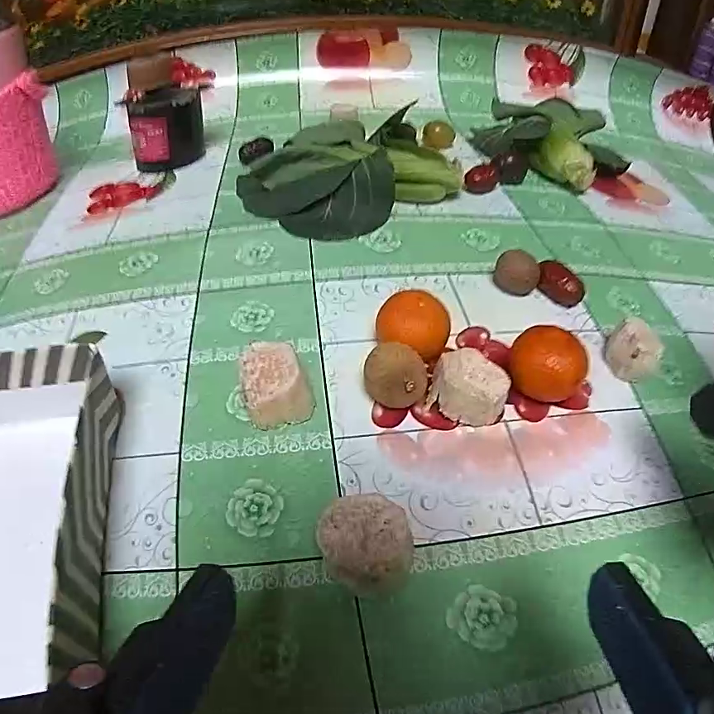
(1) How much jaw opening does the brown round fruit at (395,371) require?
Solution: Roughly 23 millimetres.
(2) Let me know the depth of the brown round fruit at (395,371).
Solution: Roughly 187 millimetres.
